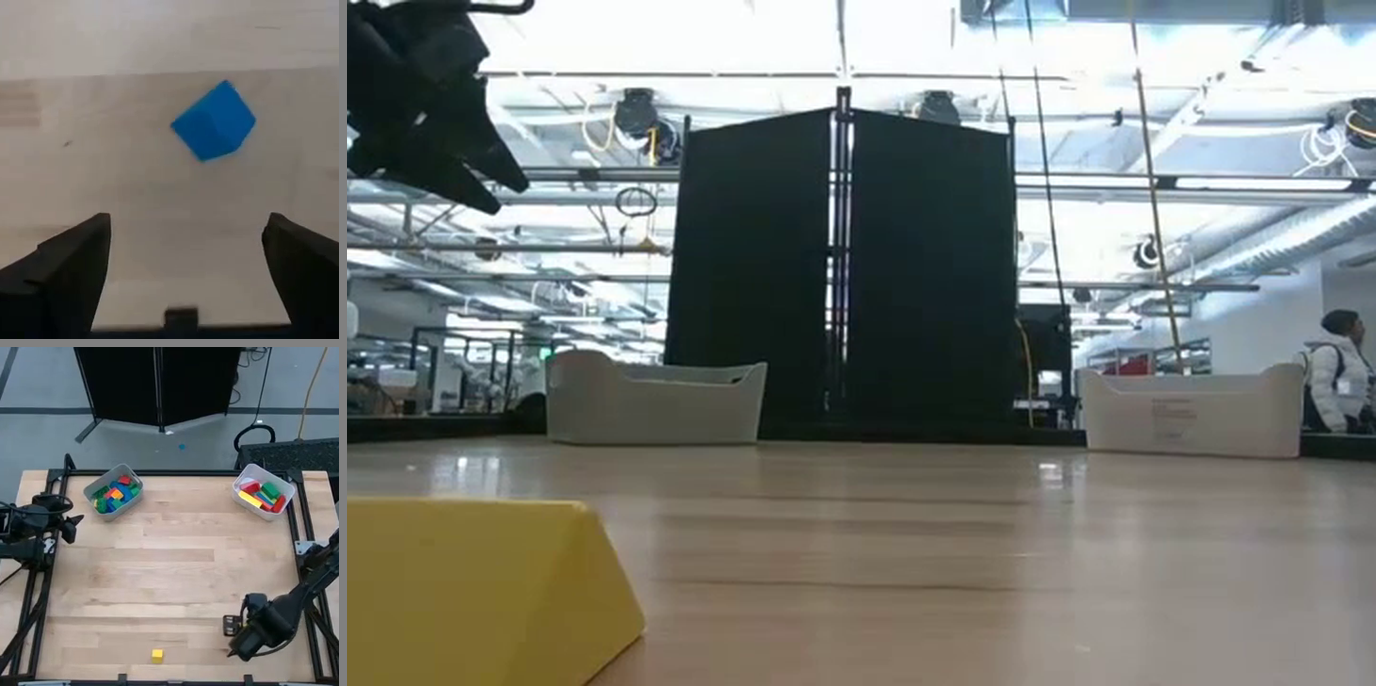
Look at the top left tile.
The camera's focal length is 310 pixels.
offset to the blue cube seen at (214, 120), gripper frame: Right by 19 millimeters, up by 22 millimeters, forward by 74 millimeters.
